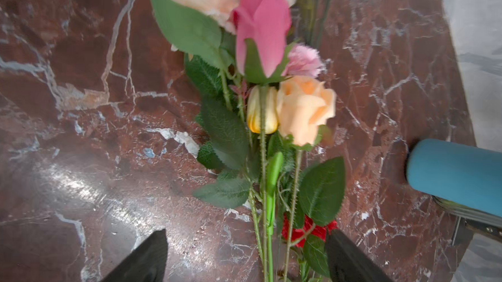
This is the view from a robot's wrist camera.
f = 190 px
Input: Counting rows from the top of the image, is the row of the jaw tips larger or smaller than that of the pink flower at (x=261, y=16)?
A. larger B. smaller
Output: A
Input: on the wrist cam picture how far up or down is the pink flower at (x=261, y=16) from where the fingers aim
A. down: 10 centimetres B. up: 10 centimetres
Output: B
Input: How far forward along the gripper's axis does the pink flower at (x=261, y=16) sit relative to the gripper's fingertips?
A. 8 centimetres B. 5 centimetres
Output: A
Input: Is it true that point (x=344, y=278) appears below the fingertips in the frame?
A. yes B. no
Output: A
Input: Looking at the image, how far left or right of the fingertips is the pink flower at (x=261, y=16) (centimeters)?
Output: Right: 1 centimetre.
